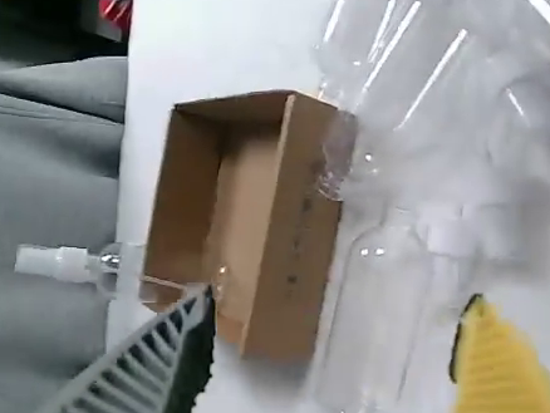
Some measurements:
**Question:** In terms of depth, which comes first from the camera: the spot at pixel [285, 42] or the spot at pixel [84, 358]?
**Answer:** The spot at pixel [285, 42].

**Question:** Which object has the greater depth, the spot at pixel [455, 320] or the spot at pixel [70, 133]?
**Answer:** The spot at pixel [70, 133].

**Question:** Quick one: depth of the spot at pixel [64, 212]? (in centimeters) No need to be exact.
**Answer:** Approximately 60cm.

